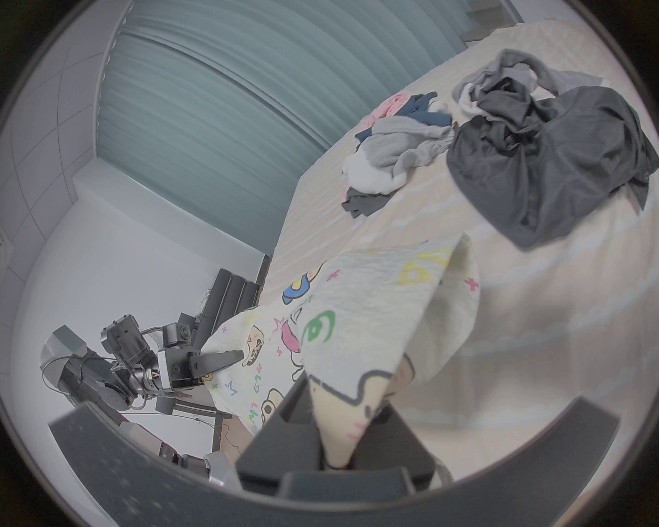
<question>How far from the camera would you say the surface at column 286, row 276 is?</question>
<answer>Its depth is about 2.1 ft.</answer>
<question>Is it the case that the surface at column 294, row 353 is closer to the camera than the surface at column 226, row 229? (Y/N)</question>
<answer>Y.</answer>
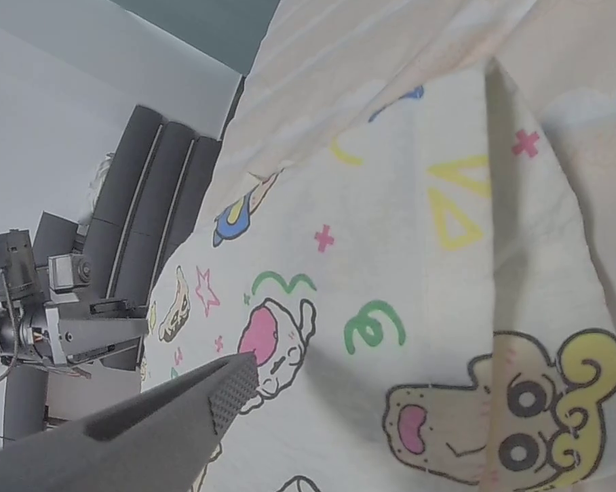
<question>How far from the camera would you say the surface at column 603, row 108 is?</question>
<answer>Its depth is about 0.3 ft.</answer>
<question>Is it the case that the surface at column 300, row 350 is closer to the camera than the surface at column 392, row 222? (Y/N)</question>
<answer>N.</answer>
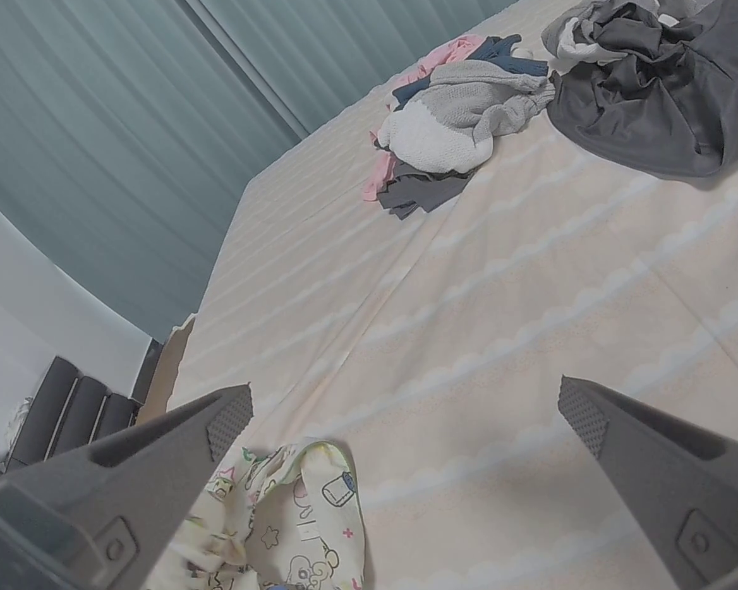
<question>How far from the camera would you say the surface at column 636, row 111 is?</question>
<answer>Its depth is about 0.9 ft.</answer>
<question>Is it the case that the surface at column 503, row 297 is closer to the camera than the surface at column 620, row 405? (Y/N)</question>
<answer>N.</answer>
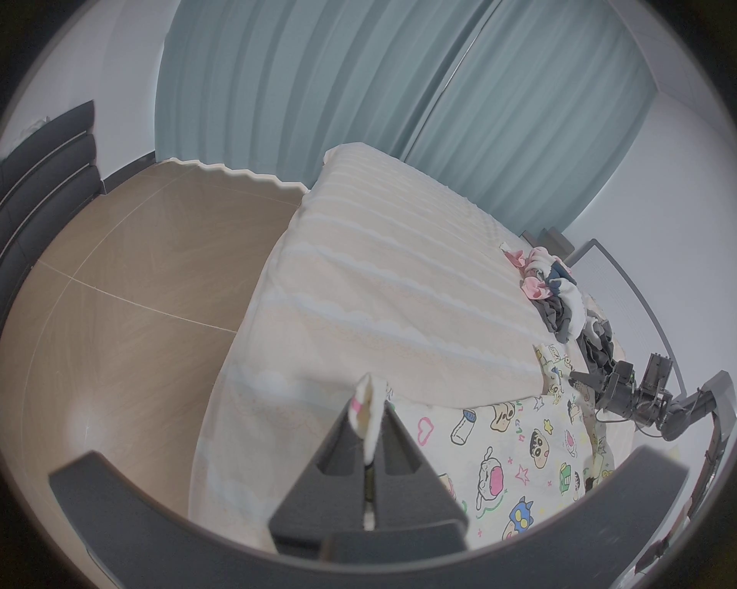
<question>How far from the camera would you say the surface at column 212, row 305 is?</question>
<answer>Its depth is about 1.7 ft.</answer>
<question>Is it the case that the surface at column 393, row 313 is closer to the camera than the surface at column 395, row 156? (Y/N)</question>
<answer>Y.</answer>
